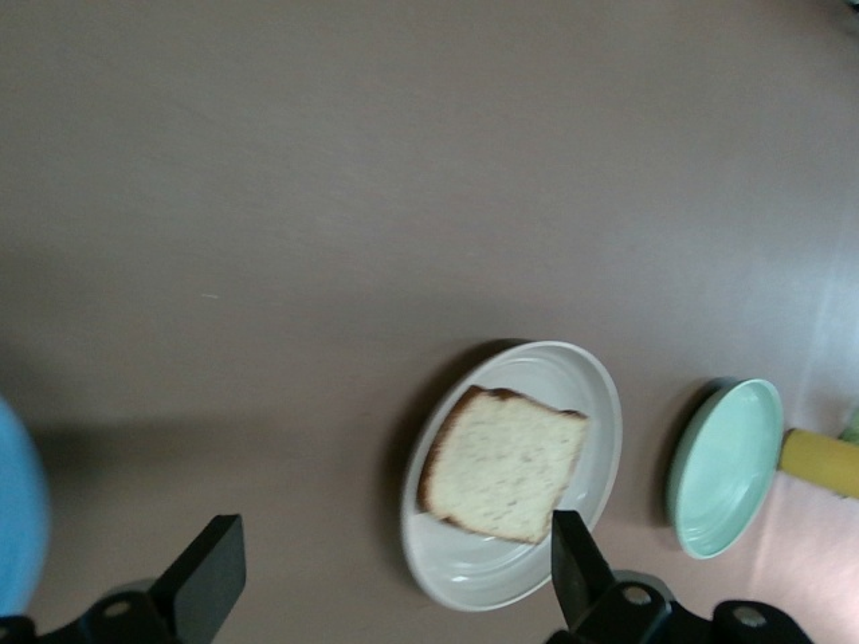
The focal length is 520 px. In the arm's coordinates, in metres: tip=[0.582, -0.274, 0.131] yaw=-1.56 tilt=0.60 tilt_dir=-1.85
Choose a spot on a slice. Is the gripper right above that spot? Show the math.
Slice: pixel (505, 450)
Spot straight below the gripper: (272, 394)
Error right in the picture: about 0.147 m
Error up in the picture: about -0.071 m
Picture right, in the arm's axes = (cos(yaw), sin(yaw)) = (cos(-1.56), sin(-1.56)) = (0.011, -1.000)
Picture up, in the arm's axes = (-sin(yaw), cos(yaw)) = (1.000, 0.011)
Move = error right * picture right + error up * picture up = 0.147 * (0.011, -1.000) + (-0.071) * (1.000, 0.011) = (-0.069, -0.148) m
New position = tip + move = (0.582, -0.274) + (-0.069, -0.148) = (0.513, -0.422) m
Length of the move = sqrt((-0.069)^2 + (-0.148)^2) = 0.163 m
Lined up (within 0.02 m)? 0.163 >= 0.02, so no
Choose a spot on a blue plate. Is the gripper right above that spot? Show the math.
Blue plate: pixel (24, 513)
Spot straight below the gripper: (272, 394)
Error right in the picture: about -0.108 m
Error up in the picture: about -0.020 m
Picture right, in the arm's axes = (cos(yaw), sin(yaw)) = (cos(-1.56), sin(-1.56)) = (0.011, -1.000)
Picture up, in the arm's axes = (-sin(yaw), cos(yaw)) = (1.000, 0.011)
Move = error right * picture right + error up * picture up = -0.108 * (0.011, -1.000) + (-0.020) * (1.000, 0.011) = (-0.021, 0.108) m
New position = tip + move = (0.582, -0.274) + (-0.021, 0.108) = (0.561, -0.166) m
Length of the move = sqrt((-0.021)^2 + 0.108^2) = 0.110 m
Lined up (within 0.02 m)? 0.110 >= 0.02, so no
